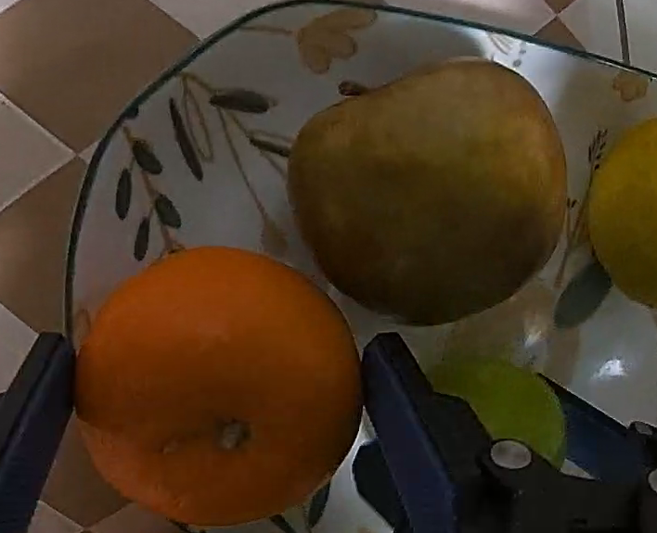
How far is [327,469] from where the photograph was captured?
0.119 meters

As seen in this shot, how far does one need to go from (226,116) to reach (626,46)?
17.8cm

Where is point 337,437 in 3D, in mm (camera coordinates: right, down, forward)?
(3, 36, 117)

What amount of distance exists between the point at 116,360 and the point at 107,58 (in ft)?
0.299

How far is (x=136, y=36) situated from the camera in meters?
0.147

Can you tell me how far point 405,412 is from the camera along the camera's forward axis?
0.331ft

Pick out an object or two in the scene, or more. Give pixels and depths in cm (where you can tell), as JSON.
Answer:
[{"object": "glass plate", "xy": [110, 156]}, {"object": "pear", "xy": [429, 188], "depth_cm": 11.1}, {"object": "big orange", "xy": [213, 384], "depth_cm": 10.4}]

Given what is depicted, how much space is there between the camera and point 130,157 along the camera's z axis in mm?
128

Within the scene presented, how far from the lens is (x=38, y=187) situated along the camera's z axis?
0.144m

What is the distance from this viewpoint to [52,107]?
14.2 centimetres

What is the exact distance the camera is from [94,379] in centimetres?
10.4

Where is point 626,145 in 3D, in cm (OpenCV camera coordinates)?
(9.8, -3.5, 16.3)

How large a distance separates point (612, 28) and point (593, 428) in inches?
6.17

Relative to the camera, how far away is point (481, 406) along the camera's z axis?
0.135 metres

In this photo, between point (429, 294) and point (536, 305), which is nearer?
point (429, 294)

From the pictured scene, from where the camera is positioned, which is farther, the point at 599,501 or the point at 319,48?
the point at 319,48

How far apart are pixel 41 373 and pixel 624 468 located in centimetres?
16.3

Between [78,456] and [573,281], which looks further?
[573,281]
